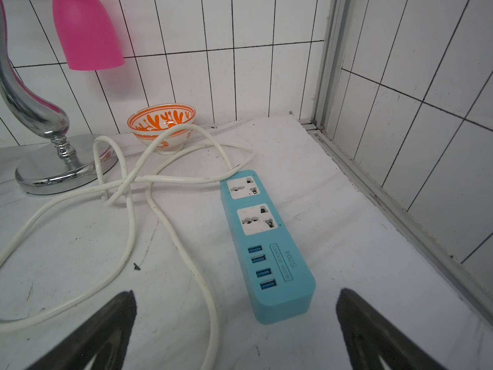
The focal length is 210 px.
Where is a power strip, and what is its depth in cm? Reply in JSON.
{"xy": [280, 284], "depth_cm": 16.0}
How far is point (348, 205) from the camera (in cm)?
26.7
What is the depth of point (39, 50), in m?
0.351
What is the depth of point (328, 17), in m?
0.369
